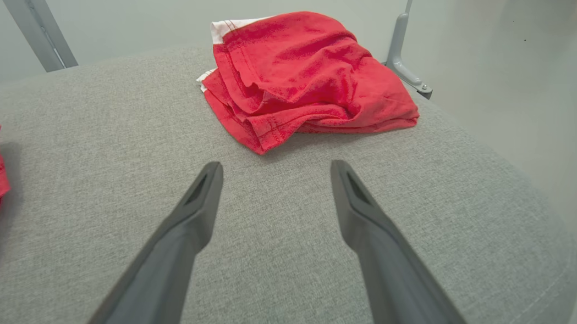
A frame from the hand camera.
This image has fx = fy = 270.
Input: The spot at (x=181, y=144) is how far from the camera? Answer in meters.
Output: From the viewpoint of this photo, the spot at (x=181, y=144) is 0.224 m away.
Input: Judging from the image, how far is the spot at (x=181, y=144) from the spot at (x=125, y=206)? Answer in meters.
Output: As the crow flies, the spot at (x=181, y=144) to the spot at (x=125, y=206) is 0.067 m.
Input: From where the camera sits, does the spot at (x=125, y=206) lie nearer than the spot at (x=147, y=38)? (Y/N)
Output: Y
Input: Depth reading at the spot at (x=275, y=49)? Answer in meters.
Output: Judging by eye, the spot at (x=275, y=49) is 0.263 m from the camera.
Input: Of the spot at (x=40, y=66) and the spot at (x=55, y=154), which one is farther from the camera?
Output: Comparing the spot at (x=40, y=66) and the spot at (x=55, y=154), the more distant object is the spot at (x=40, y=66).
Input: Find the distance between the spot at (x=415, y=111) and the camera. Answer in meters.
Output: The z-distance from the camera to the spot at (x=415, y=111) is 0.258 m.
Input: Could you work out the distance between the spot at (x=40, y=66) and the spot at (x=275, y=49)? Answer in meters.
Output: The distance of the spot at (x=40, y=66) from the spot at (x=275, y=49) is about 0.651 m.
